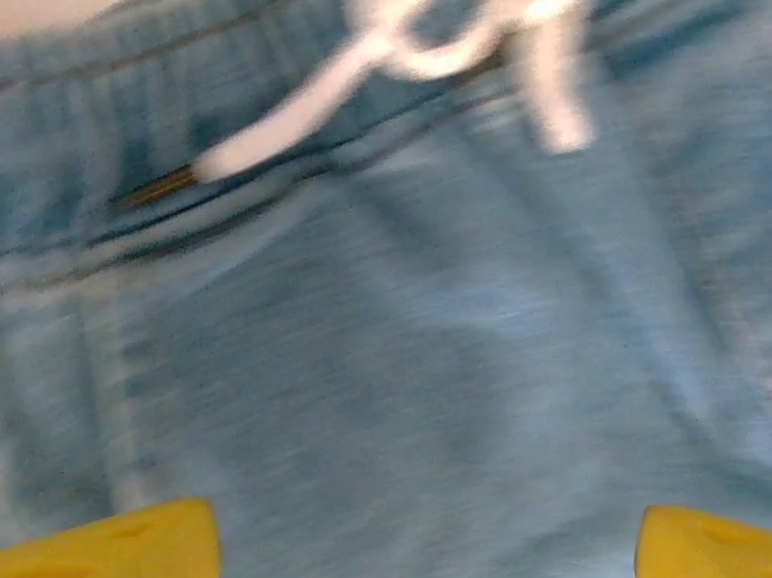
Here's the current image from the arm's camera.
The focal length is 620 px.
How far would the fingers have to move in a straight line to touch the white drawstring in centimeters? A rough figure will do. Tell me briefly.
That's about 15 cm.
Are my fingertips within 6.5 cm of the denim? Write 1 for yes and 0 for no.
0
